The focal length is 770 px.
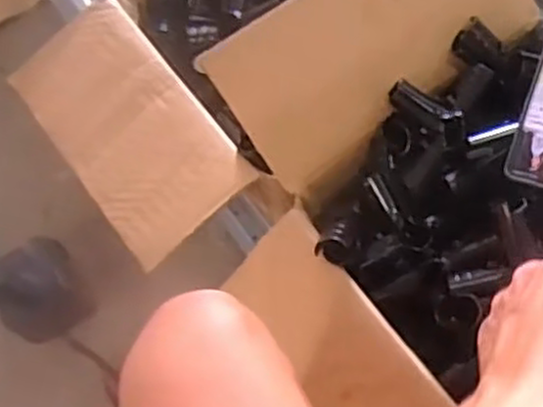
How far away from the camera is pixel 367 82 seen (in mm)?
681

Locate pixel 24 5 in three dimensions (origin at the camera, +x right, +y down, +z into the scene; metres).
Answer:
(-0.335, -0.277, 1.171)

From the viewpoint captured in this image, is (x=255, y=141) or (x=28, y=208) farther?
(x=28, y=208)

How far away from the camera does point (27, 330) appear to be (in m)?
0.937

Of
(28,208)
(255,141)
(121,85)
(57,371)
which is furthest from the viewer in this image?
(28,208)

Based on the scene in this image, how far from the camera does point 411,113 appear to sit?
0.671 m

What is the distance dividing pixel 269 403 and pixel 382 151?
1.033 feet

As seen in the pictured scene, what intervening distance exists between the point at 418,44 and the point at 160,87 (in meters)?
0.242

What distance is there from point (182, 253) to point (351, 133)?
0.330 m

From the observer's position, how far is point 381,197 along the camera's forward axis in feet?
2.176

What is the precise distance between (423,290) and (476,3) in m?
0.273

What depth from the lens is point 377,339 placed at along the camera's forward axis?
0.616 metres

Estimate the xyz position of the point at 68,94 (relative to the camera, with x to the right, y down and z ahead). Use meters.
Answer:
(-0.185, -0.102, 0.776)

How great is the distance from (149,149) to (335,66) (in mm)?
189

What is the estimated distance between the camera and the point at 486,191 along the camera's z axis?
2.166 feet

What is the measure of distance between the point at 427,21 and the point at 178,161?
25.7cm

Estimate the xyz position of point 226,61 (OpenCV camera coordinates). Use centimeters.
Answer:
(-3.3, -11.6, 65.1)

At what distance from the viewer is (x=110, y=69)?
76.5cm

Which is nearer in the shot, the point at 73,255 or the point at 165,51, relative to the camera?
the point at 165,51

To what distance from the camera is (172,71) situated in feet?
2.479

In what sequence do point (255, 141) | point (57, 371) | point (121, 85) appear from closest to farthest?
point (255, 141) < point (121, 85) < point (57, 371)

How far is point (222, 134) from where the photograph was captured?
2.341 ft
